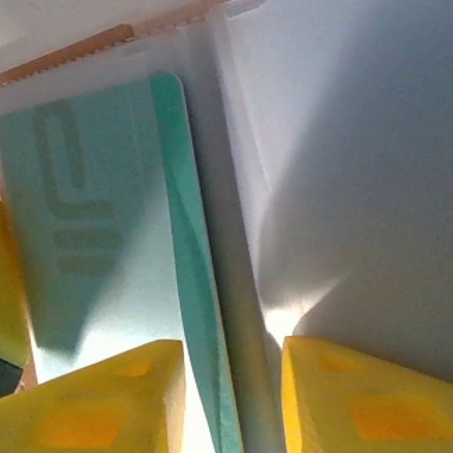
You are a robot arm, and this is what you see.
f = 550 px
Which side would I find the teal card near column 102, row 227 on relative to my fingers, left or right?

left

